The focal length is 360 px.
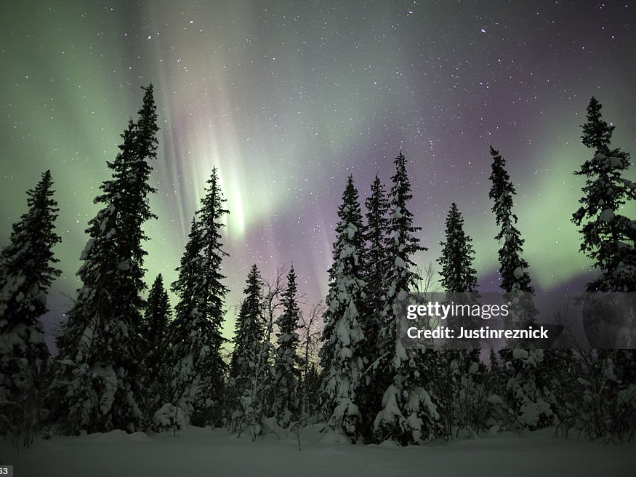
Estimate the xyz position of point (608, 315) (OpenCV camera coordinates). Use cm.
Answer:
(1466, 389, 1791)

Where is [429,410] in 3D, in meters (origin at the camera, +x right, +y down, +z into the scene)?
(5.31, 8.16, 16.96)

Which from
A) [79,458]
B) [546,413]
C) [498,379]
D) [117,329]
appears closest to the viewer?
[79,458]

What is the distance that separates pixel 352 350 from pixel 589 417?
34.5ft

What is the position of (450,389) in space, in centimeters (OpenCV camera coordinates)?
(775, 884, 2092)

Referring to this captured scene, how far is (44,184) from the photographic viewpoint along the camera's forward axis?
2287 cm

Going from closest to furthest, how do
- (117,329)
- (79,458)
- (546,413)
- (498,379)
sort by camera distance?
(79,458) → (117,329) → (546,413) → (498,379)

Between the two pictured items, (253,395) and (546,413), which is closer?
(253,395)

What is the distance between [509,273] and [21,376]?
101 feet

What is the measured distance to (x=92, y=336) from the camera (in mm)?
16619

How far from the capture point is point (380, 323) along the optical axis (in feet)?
70.1

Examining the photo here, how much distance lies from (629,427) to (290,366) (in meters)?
23.4

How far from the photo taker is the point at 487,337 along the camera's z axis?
26116mm

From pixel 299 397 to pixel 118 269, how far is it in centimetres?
1877

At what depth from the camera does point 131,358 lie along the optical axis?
57.6 feet

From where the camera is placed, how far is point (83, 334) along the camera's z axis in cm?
1658

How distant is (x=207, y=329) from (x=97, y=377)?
9.00 m

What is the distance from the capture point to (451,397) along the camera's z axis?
21.0m

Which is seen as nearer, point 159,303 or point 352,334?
point 352,334

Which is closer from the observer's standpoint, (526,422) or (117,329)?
(117,329)

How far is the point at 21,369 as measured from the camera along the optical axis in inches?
810

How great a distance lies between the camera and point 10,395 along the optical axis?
20.4 meters

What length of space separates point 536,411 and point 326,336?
520 inches
